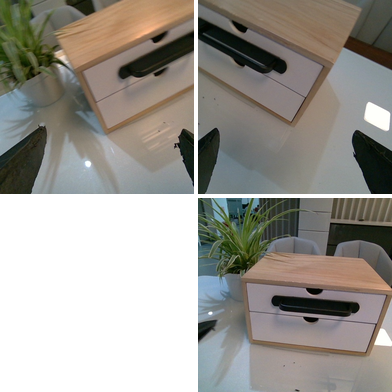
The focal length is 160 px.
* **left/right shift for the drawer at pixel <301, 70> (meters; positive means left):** -0.039
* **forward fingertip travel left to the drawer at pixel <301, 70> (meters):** 0.179
